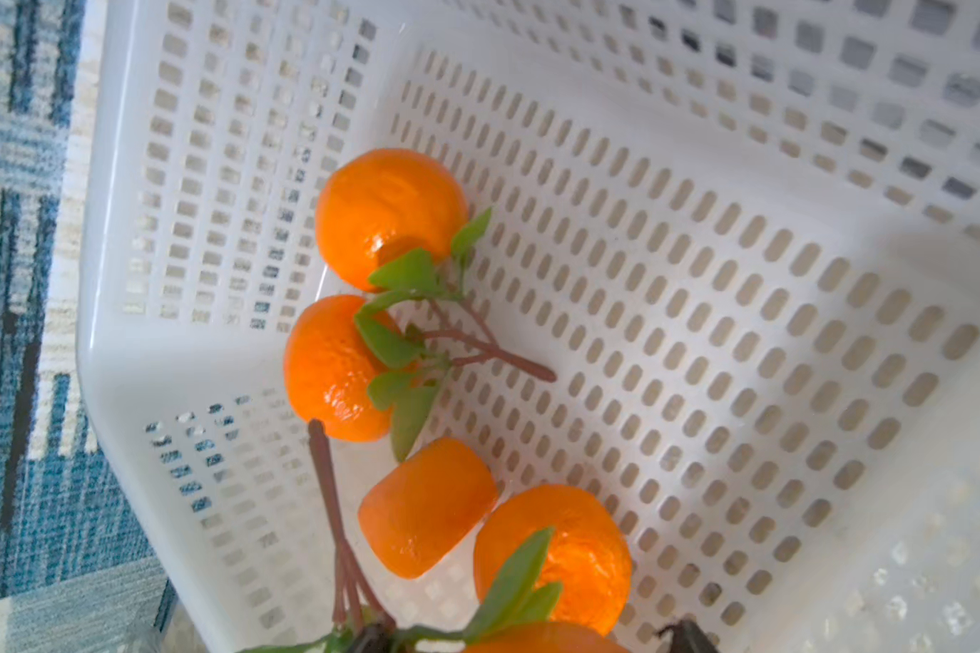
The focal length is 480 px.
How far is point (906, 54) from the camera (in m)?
0.095
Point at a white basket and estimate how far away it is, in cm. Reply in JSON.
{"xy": [866, 326], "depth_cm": 15.0}
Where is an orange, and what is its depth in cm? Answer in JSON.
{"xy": [391, 202], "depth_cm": 18.0}
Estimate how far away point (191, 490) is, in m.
0.218
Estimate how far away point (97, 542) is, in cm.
40.3
